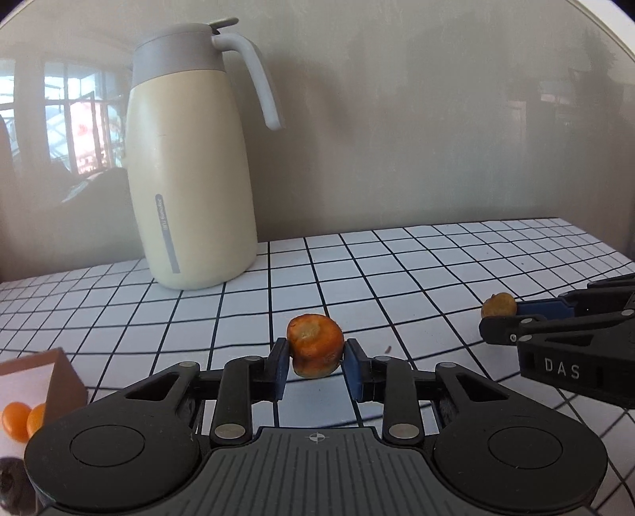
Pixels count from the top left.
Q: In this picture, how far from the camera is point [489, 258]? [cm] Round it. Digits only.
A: 33
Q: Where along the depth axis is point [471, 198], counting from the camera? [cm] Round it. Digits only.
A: 45
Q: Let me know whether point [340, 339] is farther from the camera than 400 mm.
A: no
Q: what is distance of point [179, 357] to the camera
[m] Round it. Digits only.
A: 0.21
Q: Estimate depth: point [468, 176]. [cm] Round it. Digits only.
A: 43
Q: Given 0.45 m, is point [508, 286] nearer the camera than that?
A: yes
